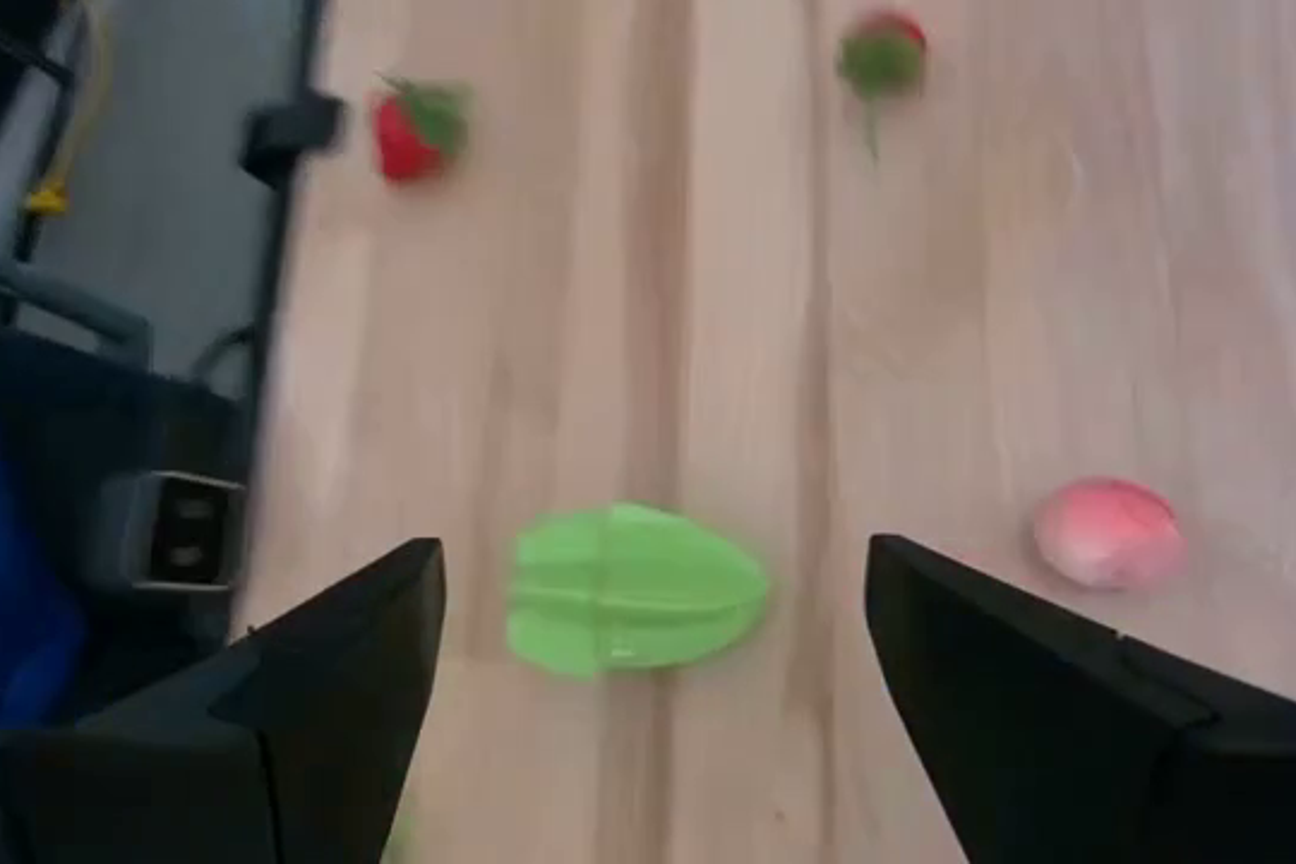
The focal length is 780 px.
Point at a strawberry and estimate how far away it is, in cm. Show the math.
Pixel: (416, 111)
Edges: (418, 85), (418, 178)
Size in pixels = 178 - 85 = 93 px
Actual size ≈ 3.6 cm
Distance from the camera = focal length · actual size / size in pixels = 780 · 3.6 / 93 = 30.2 cm
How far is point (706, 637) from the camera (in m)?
0.223
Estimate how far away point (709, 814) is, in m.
0.233
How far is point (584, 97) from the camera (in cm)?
30.9
